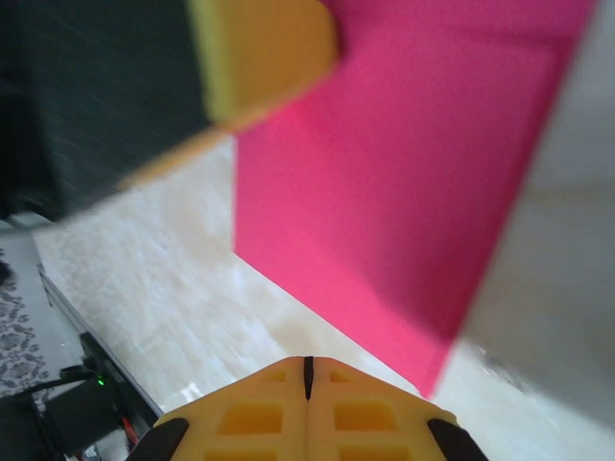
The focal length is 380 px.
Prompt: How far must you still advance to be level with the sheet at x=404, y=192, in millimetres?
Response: 22

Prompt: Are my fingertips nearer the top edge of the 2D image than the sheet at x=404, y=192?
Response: no

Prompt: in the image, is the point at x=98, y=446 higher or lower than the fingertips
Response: lower

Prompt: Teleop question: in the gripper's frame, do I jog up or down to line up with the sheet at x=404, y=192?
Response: up

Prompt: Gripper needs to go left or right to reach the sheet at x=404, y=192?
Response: right

